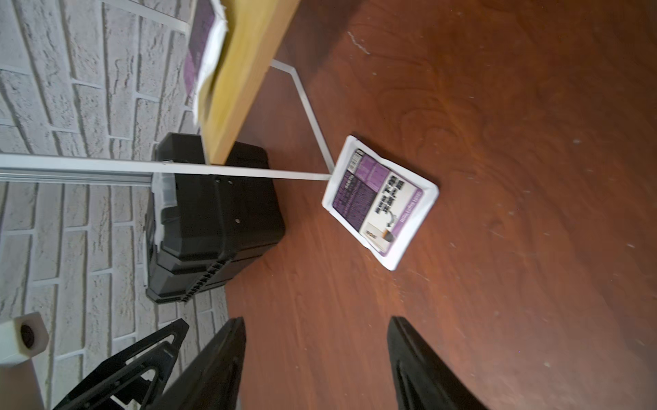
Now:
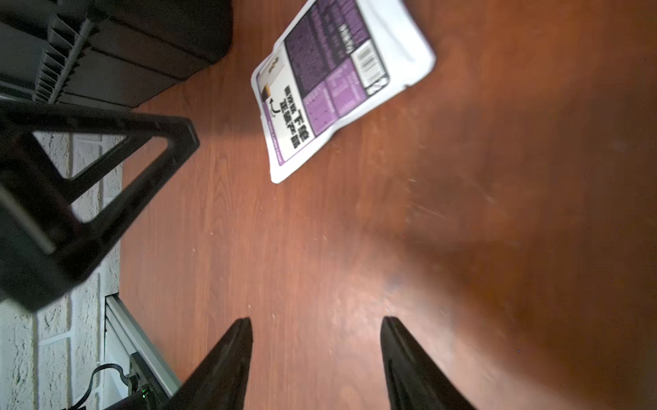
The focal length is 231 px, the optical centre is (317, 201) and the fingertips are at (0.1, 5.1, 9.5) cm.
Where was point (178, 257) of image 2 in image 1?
[286, 377]
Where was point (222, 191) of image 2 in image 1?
[304, 317]
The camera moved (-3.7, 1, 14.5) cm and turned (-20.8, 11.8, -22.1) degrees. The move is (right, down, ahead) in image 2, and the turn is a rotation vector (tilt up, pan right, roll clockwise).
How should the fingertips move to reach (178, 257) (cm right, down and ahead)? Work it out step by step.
In image 1: (286, 377)
Lens distortion: small, but non-square pixels can throw off triangulation
Depth: about 29.1 cm
Right of the camera: about -17.6 cm
Down from the camera: about 6.7 cm
Offset = (right, down, depth) - fingertips = (-17.6, 6.7, 29.1) - (0.1, 5.1, 9.5) = (-17.7, 1.6, 19.6) cm
Would closing now pinch that exact spot? no
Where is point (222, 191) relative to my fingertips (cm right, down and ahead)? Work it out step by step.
In image 1: (304, 317)
Lens distortion: small, but non-square pixels can throw off triangulation
Depth: about 22.9 cm
Right of the camera = (x - centre x) * depth / focal length = (222 - 317) * 22.9 / 231 = -9.4 cm
Down from the camera = (y - centre y) * depth / focal length = (191 - 201) * 22.9 / 231 = -1.0 cm
Offset = (right, down, depth) - fingertips = (-9.4, -1.0, 22.9) - (0.1, 5.1, 9.5) = (-9.5, -6.1, 13.4) cm
Would closing now pinch that exact spot? no
